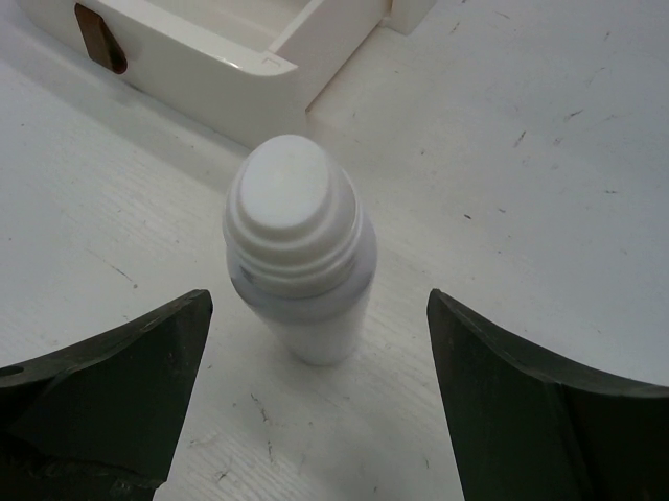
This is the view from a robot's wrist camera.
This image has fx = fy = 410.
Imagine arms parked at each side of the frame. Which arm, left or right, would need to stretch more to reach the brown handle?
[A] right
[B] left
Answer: A
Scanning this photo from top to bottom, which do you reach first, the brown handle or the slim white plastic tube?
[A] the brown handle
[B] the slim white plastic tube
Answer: A
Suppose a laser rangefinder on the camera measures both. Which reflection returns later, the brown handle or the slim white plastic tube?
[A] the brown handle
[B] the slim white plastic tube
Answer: A
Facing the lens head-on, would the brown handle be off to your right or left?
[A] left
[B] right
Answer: B
